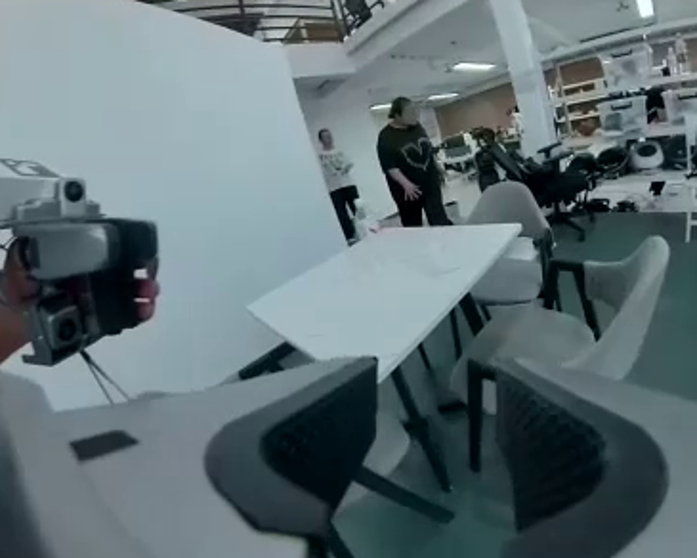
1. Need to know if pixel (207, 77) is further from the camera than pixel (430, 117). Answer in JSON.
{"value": false}
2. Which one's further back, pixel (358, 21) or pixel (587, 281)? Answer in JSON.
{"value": "pixel (358, 21)"}
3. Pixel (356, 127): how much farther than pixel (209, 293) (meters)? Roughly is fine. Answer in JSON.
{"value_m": 3.5}
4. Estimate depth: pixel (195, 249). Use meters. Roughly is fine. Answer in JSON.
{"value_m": 1.7}
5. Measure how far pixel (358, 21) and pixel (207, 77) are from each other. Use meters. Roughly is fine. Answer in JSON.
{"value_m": 3.4}
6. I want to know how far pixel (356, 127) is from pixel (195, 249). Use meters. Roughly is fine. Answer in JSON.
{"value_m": 4.6}
